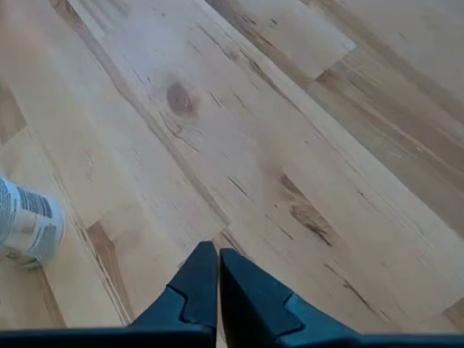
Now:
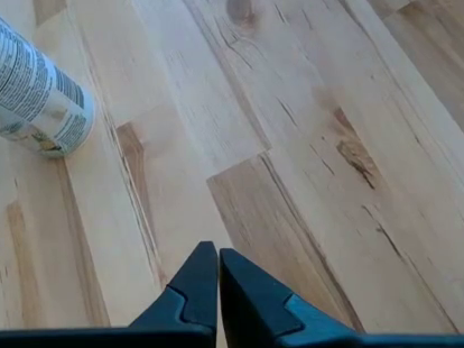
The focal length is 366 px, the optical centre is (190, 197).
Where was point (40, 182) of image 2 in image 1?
[23, 295]
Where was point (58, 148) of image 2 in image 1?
[34, 260]
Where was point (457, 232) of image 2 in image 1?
[417, 275]
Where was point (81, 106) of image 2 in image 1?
[49, 216]
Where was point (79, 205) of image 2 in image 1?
[62, 312]
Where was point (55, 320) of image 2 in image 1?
out of view
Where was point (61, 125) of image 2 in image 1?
[32, 239]
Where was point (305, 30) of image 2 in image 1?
[240, 110]
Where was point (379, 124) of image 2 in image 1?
[323, 184]
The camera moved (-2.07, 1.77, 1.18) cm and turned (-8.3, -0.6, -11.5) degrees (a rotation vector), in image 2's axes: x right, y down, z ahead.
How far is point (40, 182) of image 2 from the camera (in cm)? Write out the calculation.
In image 1: (23, 295)
Lens distortion: small
With the camera's turn undone = (23, 295) rotated by (8.3, 0.6, 11.5) degrees = (21, 206)
Disparity in y = 206 - 182 = 24 px
Pixels from centre = 206 - 197 = 9 px
Depth = (focal length * move down - pixels from centre * move ahead) / disparity = (366 * 1.77 - 9 * 1.18) / 24 = (647.82 - 10.62) / 24 = 637.2 / 24 = 26.6 cm
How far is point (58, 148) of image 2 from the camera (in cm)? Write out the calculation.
In image 1: (34, 260)
Lens distortion: small
With the camera's turn undone = (34, 260) rotated by (8.3, 0.6, 11.5) degrees = (36, 175)
Disparity in y = 175 - 148 = 27 px
Pixels from centre = 175 - 197 = -22 px
Depth = (focal length * move down - pixels from centre * move ahead) / disparity = (366 * 1.77 - (-22) * 1.18) / 27 = (647.82 - (-25.96)) / 27 = 673.78 / 27 = 25.0 cm
